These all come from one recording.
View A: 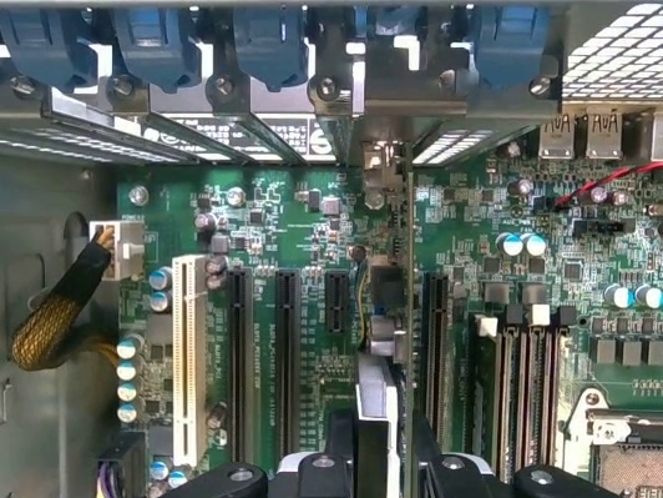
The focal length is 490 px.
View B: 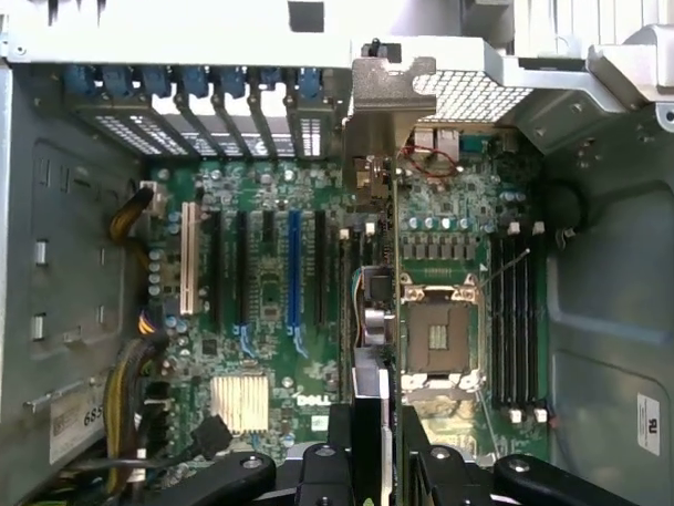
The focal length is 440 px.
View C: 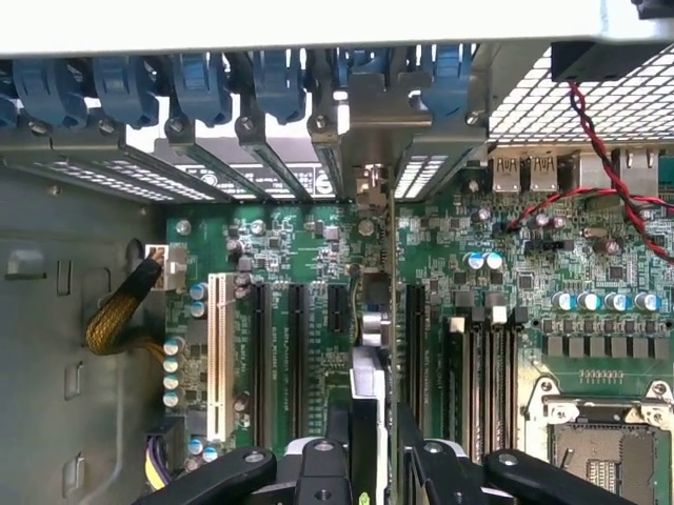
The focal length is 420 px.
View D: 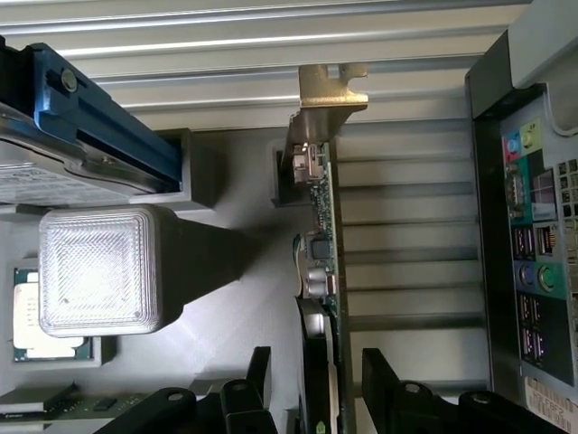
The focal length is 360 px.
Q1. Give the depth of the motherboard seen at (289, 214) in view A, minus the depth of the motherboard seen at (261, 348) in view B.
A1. -5.4 inches

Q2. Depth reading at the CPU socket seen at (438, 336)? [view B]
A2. approx. 13.8 inches

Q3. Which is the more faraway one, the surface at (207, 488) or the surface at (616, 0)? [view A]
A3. the surface at (207, 488)

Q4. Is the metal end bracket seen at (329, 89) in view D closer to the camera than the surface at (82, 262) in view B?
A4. yes

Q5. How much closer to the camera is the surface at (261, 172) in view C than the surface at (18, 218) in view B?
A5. 1.9 inches

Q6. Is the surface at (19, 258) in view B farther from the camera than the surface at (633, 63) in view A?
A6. yes

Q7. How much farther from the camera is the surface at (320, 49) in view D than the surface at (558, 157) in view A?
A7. 1.7 inches

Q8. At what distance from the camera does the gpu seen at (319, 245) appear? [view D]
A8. approx. 5.6 inches

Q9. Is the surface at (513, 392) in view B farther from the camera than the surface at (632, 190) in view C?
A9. yes

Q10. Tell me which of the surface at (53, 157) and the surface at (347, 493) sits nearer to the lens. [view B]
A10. the surface at (347, 493)

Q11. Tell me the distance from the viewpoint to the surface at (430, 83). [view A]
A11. approx. 3.7 inches

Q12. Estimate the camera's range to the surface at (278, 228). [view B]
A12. approx. 13.8 inches

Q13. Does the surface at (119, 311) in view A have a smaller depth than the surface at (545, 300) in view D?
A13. no

